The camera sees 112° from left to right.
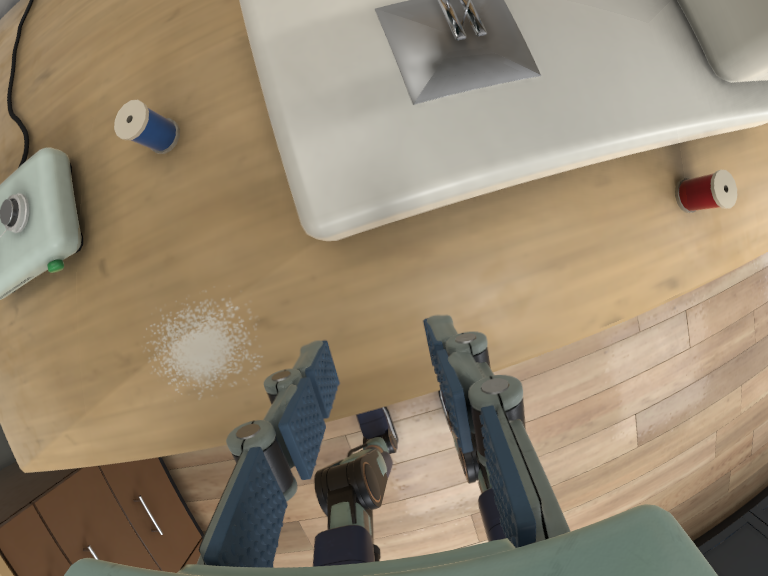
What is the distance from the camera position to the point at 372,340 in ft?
0.903

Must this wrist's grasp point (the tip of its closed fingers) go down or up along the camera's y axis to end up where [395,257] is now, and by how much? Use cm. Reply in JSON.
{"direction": "up", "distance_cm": 5.7}

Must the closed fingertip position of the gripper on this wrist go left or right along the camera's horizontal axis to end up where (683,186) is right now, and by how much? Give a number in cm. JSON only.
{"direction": "right", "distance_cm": 24.9}

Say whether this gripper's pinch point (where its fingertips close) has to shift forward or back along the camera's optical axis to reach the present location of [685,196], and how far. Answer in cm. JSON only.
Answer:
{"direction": "forward", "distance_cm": 8.1}

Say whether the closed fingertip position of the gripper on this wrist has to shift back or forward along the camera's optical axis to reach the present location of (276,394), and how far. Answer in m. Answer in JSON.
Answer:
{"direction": "back", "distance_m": 0.022}

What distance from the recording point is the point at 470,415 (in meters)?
0.124

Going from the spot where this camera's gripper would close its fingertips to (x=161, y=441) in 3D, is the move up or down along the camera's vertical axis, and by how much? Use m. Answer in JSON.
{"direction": "down", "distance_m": 0.099}

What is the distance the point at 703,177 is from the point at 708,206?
0.023 meters

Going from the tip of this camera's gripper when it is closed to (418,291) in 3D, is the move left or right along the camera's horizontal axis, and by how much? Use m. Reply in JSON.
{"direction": "right", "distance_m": 0.026}

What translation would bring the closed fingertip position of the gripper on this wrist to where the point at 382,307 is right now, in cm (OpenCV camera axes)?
(0.1, -2.2, 10.7)

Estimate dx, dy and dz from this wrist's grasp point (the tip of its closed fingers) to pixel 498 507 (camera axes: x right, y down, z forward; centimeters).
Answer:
(3.1, 1.9, -8.2)

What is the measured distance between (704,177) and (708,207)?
0.024 metres

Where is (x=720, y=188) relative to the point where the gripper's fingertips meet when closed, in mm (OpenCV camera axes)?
(253, -110, 43)

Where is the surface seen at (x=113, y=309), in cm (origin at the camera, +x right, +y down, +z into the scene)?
(-23.1, 1.8, 27.9)

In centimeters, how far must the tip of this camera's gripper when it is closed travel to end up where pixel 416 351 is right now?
11.2

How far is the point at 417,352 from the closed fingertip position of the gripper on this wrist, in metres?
0.112

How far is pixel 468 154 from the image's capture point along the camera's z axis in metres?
0.199

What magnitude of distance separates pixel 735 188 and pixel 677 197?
0.055 metres

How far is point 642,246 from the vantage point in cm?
26.4

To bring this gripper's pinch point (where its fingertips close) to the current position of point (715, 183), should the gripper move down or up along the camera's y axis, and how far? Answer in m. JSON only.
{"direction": "up", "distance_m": 0.113}
